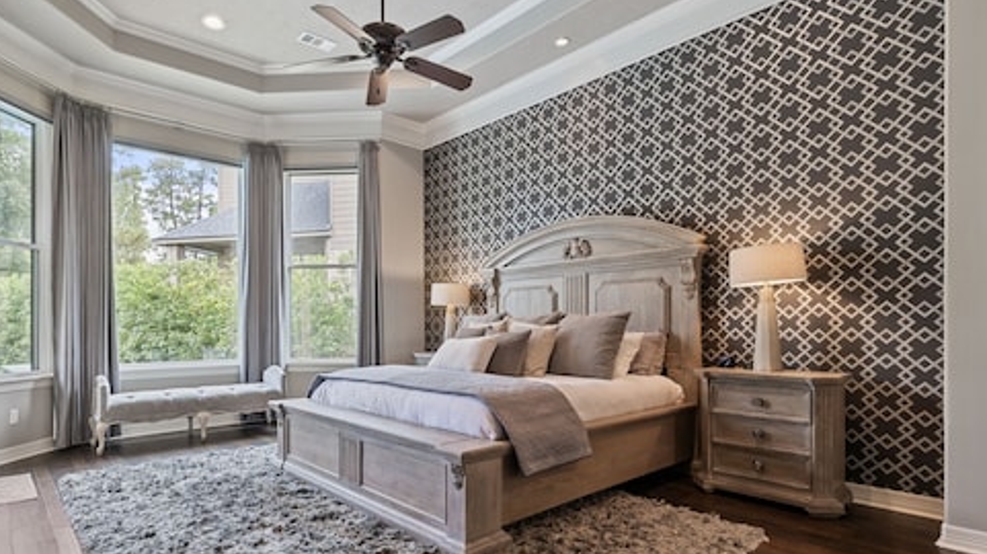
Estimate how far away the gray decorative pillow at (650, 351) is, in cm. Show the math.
Opposite edges: (648, 332), (648, 375)
Actual size: about 30.1 cm
Size in the image = 375 - 332 = 43 px
Focal length: about 550 px
Depth = focal length * actual size / size in the image = 550 * 30.1 / 43 = 385.0 cm
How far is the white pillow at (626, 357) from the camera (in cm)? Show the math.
Opposite edges: (635, 331), (619, 377)
Actual size: about 33.5 cm
Size in the image = sqrt((635 - 619)^2 + (377 - 331)^2) = 49 px
Depth = focal length * actual size / size in the image = 550 * 33.5 / 49 = 376.0 cm
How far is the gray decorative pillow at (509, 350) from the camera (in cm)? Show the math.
Opposite edges: (512, 331), (505, 375)
Actual size: about 29.9 cm
Size in the image = sqrt((512 - 505)^2 + (375 - 331)^2) = 45 px
Depth = focal length * actual size / size in the image = 550 * 29.9 / 45 = 365.4 cm
